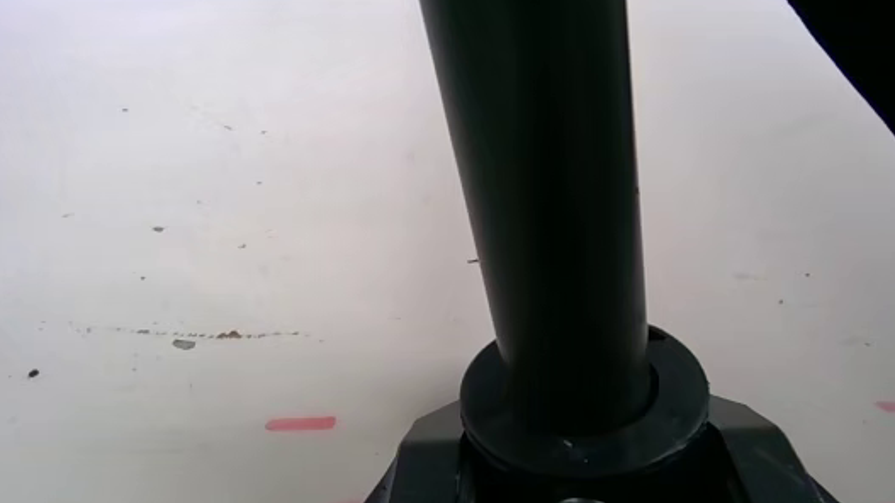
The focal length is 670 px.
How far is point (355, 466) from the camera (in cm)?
10.6
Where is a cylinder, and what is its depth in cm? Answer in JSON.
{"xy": [561, 67], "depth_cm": 5.5}
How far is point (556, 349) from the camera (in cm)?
6.7
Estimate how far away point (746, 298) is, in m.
0.13
